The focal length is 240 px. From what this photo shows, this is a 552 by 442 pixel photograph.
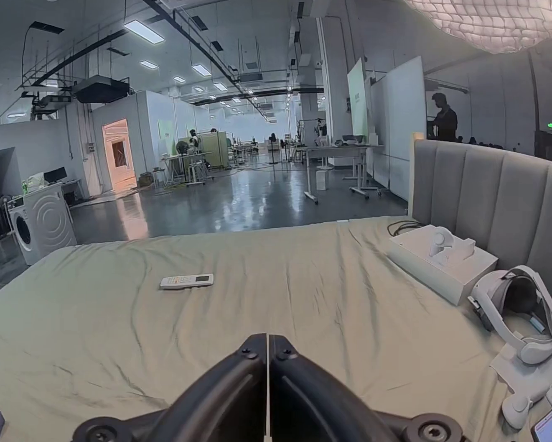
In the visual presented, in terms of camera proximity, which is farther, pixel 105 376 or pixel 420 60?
pixel 420 60

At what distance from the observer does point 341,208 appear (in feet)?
9.498

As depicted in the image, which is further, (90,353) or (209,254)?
(209,254)

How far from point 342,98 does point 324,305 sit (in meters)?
6.018

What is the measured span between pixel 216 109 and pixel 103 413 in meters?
7.389

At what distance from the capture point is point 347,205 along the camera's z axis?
117.52 inches

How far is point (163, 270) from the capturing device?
725 mm

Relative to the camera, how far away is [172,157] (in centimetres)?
623.0

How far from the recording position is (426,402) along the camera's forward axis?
25.0 centimetres

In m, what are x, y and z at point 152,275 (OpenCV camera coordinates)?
(-0.403, 0.174, 0.696)

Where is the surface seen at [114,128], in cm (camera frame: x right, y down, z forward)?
(-504.8, -304.8, 606.9)

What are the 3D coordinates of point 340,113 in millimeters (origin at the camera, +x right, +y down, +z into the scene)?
(1617, -2678, 5440)

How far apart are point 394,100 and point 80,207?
24.707ft

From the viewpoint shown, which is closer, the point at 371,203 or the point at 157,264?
the point at 157,264

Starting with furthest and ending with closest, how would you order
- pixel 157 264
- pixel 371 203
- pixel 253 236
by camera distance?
pixel 371 203 > pixel 253 236 > pixel 157 264

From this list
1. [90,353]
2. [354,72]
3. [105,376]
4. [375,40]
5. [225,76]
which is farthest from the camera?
[225,76]

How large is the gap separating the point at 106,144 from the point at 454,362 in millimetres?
8489

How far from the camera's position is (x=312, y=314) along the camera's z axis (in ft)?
1.617

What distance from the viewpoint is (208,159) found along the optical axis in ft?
21.418

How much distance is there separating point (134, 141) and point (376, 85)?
6.532 meters

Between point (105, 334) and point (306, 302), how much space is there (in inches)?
19.61

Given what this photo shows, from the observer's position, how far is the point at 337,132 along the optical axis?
5569 millimetres

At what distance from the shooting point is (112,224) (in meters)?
3.390
